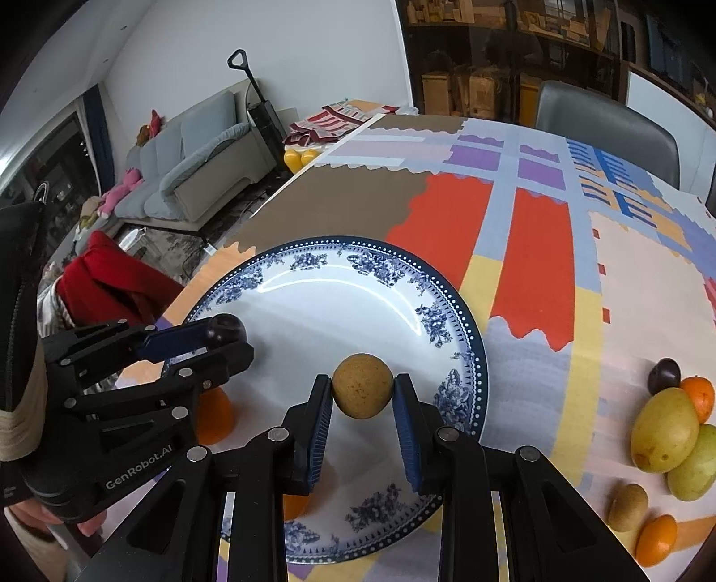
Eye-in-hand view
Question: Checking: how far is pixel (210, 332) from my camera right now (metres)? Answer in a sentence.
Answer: Measured from the camera, pixel (210, 332) is 0.145 m away.

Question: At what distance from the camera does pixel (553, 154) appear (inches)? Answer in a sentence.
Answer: The z-distance from the camera to pixel (553, 154) is 11.1 in.

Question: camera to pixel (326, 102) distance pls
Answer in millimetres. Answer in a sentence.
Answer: The range from the camera to pixel (326, 102) is 1318 mm.

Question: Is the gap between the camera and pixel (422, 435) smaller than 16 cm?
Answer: Yes

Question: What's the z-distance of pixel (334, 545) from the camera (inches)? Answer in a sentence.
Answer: From the lens, pixel (334, 545) is about 3.7 in away.

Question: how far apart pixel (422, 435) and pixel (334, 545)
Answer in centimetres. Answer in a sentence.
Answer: Pixel (334, 545) lies at a distance from pixel (422, 435) of about 8.0 cm.

